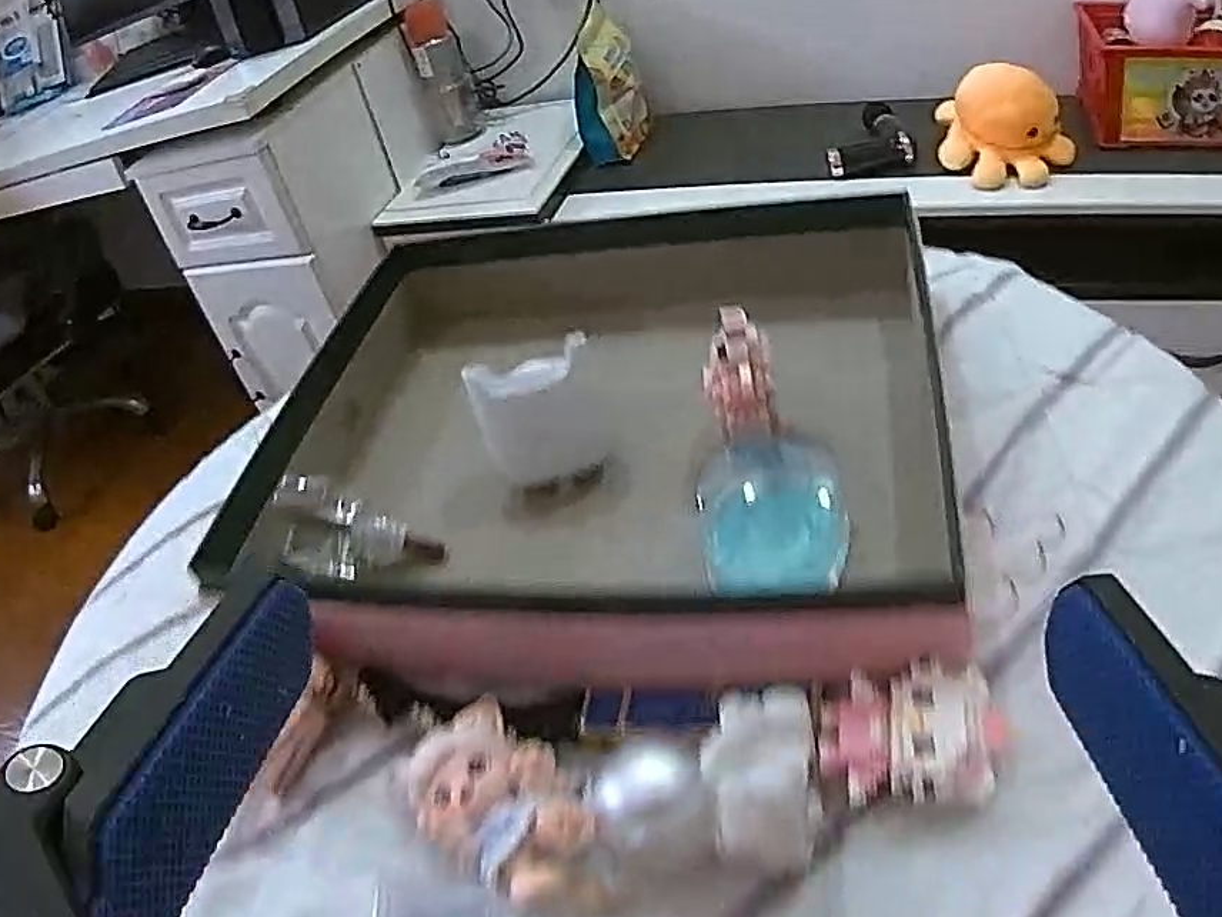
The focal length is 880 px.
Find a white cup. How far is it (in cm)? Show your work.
Pixel: (531, 420)
Edge pixels: (481, 437), (605, 398)
Apparent size = sqrt((605 - 481)^2 + (437 - 398)^2) = 130 px
Real size: about 5.4 cm
Depth = focal length * real size / apparent size = 880 * 5.4 / 130 = 36.6 cm
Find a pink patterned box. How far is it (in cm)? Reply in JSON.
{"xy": [643, 646], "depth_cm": 26.6}
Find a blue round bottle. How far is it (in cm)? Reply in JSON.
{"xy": [775, 526], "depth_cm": 31.8}
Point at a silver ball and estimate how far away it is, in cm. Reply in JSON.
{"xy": [641, 792], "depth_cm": 22.3}
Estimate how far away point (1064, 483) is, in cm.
31.7
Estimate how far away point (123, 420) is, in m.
1.80
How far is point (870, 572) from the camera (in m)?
0.30
